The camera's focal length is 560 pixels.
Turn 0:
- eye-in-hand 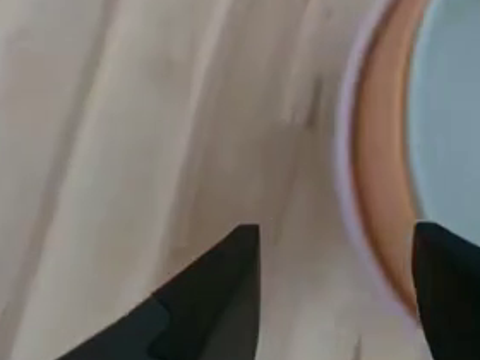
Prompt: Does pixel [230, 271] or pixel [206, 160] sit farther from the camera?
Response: pixel [206, 160]

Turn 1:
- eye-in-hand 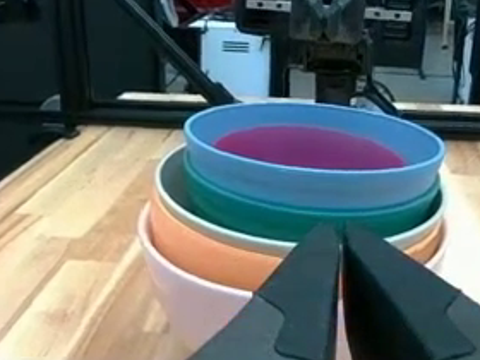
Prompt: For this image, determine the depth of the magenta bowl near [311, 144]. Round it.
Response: approximately 38 cm

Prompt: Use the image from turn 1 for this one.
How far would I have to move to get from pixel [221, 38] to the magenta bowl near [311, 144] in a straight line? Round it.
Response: approximately 182 cm

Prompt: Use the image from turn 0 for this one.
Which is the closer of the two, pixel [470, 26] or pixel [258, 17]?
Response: pixel [470, 26]

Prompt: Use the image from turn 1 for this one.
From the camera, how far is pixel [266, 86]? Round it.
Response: approximately 215 cm

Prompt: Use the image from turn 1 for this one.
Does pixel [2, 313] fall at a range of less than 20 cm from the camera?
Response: no

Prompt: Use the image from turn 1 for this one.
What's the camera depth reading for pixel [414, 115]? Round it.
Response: approximately 78 cm

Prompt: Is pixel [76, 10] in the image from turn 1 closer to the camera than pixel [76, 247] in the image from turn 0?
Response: no

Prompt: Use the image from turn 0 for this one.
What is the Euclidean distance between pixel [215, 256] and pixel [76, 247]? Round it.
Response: approximately 18 cm

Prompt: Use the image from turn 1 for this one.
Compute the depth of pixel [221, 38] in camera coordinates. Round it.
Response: approximately 212 cm

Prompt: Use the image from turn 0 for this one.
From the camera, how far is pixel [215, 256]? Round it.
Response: approximately 9 cm

